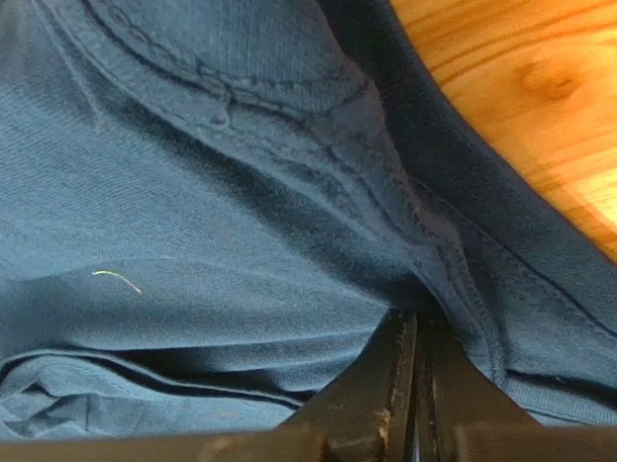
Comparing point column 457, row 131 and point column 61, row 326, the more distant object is point column 61, row 326.
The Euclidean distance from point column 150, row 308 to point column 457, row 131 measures 11.3 cm.
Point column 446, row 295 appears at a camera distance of 12.3 cm.
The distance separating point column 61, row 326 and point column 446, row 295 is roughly 13.8 cm.
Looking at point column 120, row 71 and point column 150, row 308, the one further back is point column 150, row 308.
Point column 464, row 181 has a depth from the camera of 11.1 cm.
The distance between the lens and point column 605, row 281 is 11.3 cm.
